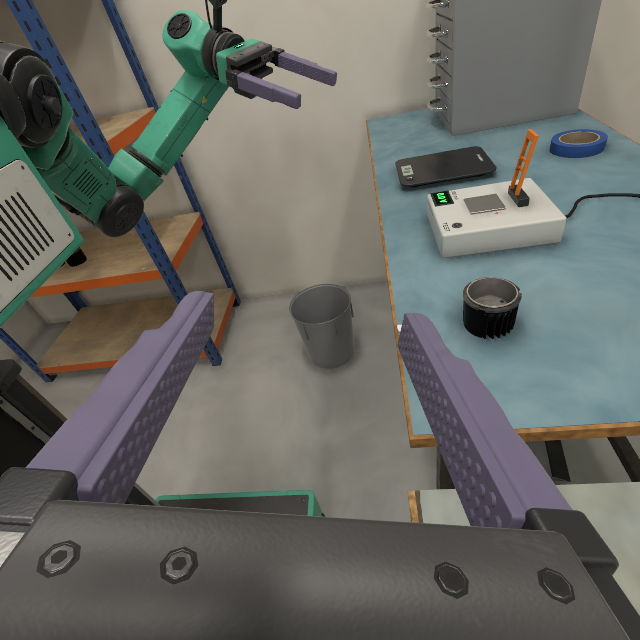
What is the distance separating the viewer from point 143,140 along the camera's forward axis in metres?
0.654

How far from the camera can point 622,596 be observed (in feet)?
0.213

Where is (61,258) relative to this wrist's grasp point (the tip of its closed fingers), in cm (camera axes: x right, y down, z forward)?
(-25.6, -6.2, 22.1)

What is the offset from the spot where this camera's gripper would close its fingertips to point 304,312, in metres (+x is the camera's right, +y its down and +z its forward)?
(-0.059, -0.031, 1.426)

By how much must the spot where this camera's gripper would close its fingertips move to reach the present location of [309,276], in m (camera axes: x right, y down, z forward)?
(-0.048, -0.219, 1.775)

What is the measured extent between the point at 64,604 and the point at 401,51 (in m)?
1.600

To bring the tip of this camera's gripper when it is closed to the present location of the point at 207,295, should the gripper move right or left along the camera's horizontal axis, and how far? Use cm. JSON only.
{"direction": "left", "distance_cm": 4.1}

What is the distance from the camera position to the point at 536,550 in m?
0.059

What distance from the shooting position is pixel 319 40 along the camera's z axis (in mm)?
1295

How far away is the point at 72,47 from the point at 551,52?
4.985 feet

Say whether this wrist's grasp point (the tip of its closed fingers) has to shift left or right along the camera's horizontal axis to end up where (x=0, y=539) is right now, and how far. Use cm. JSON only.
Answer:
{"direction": "left", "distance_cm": 4.4}

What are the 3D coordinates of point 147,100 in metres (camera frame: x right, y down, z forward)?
(-0.635, -0.808, 1.423)

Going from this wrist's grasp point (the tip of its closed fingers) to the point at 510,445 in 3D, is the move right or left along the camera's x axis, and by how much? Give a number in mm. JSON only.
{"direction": "right", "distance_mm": 52}

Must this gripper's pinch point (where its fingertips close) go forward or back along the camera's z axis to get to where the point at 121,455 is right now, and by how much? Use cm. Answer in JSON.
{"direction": "back", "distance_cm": 8.6}

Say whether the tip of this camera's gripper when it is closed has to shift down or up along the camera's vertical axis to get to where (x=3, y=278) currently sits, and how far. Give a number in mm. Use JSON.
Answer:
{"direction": "up", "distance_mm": 35}

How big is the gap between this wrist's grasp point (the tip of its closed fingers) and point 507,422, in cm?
8.9

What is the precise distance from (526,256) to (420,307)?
0.215m

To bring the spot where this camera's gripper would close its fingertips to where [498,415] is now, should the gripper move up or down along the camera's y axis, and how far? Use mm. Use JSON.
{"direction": "down", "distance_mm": 26}

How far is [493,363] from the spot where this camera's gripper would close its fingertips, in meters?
0.415

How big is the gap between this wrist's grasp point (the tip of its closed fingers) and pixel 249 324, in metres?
1.756
